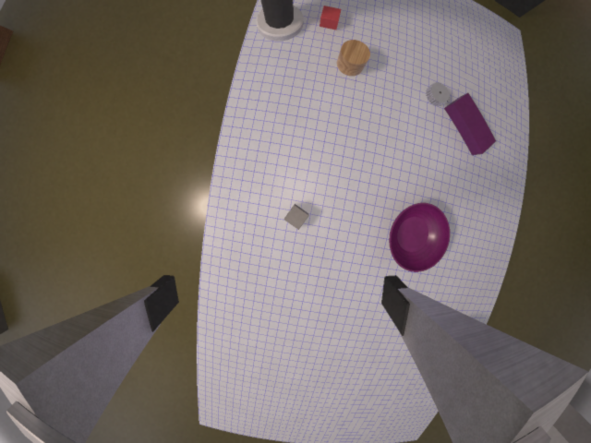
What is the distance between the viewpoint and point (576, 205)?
1029 millimetres

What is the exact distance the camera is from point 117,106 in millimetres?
1002

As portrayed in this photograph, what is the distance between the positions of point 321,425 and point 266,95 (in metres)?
0.778

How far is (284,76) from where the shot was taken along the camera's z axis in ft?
1.334

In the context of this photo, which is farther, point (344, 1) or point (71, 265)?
point (71, 265)

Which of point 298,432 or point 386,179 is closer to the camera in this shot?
point 386,179

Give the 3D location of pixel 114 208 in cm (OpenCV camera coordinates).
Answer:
(-92.6, -6.9, 107.7)

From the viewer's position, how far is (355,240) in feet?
1.466

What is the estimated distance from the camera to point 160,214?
1078mm

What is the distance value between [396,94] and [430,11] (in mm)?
262

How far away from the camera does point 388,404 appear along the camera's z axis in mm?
507

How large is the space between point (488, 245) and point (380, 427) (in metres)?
0.567

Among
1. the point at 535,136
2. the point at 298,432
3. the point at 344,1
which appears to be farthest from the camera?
the point at 535,136

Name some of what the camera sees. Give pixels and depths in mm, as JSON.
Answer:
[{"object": "block", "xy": [330, 17], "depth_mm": 356}, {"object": "bowl", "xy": [419, 237], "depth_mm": 441}, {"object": "cylinder", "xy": [353, 57], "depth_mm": 352}, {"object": "cube", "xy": [296, 216], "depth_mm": 412}, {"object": "gear", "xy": [438, 94], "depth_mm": 383}]

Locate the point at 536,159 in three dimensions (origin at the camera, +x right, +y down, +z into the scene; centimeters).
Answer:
(144.6, -37.3, 100.1)

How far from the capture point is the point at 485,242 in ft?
1.458

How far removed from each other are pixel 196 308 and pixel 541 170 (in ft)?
6.983

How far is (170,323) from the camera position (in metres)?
1.160
